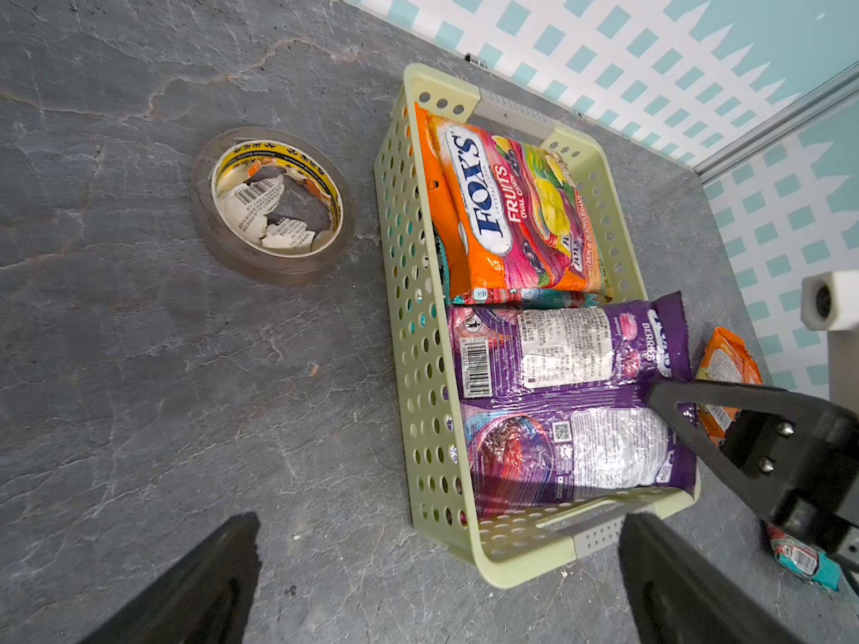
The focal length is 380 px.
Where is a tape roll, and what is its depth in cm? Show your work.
Location: (245, 146)
Edges: (250, 276), (293, 135)
Apparent span = √((293 - 250)² + (276 - 135)²) = 147 px
Real span ≈ 10.0 cm
Distance from the camera = focal length × real span / apparent span = 380 × 10.0 / 147 = 25.9 cm
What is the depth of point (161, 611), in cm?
6.5
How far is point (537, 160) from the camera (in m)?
0.309
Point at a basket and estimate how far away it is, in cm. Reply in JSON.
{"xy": [521, 545], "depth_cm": 19.8}
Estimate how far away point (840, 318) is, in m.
0.206
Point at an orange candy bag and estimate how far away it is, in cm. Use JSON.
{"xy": [506, 204], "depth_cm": 26.2}
